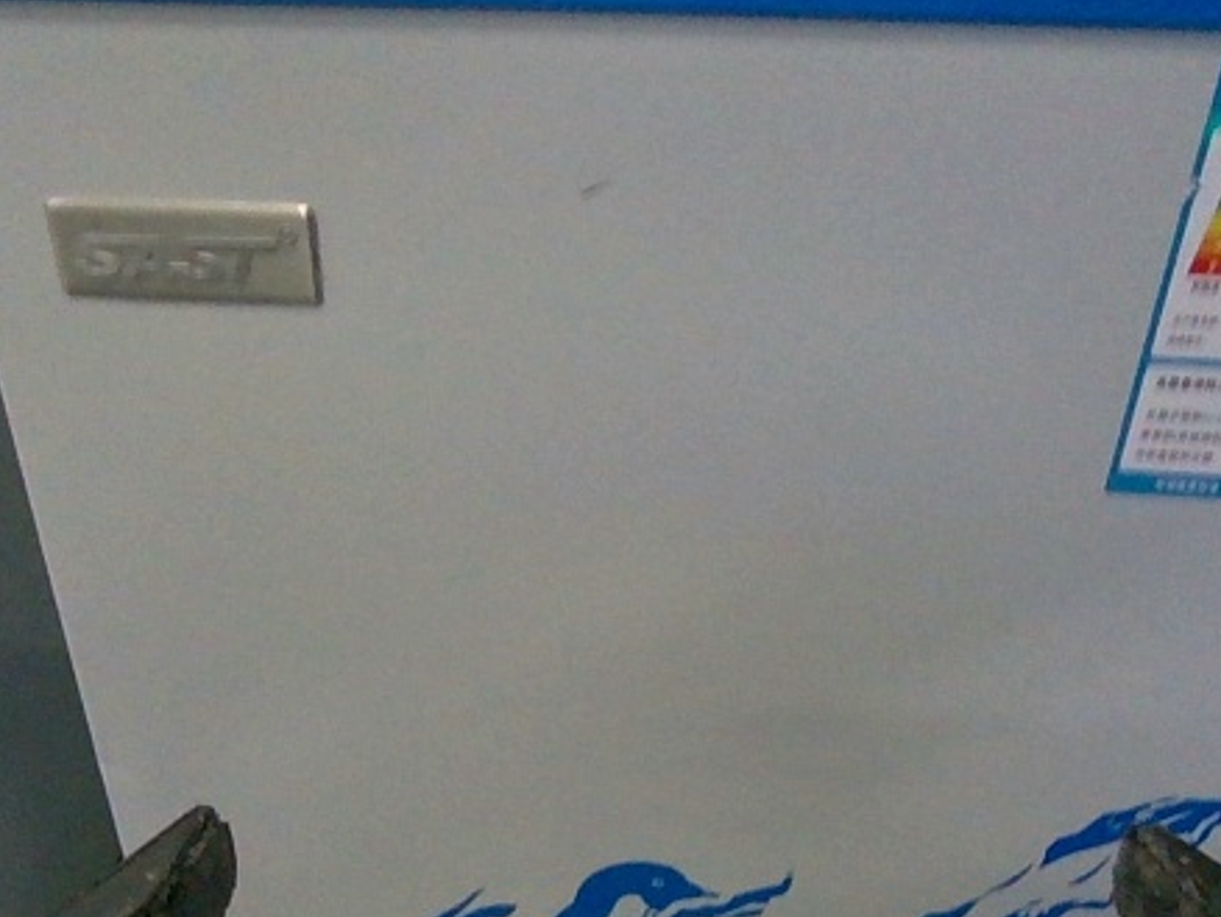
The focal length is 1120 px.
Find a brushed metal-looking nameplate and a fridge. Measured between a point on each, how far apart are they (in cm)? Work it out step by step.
Brushed metal-looking nameplate: at (185, 249), depth: about 28.3 cm
Fridge: at (662, 553), depth: about 31.2 cm
Gap in the image plane: about 14.5 cm
Depth gap = 31.2 - 28.3 = 2.9 cm
Total distance = sqrt(gap in the image plane^2 + depth gap^2) = sqrt(14.5^2 + 2.9^2) = 14.8 cm
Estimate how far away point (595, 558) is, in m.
0.315
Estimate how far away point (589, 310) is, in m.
0.279
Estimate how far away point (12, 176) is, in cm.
27.9
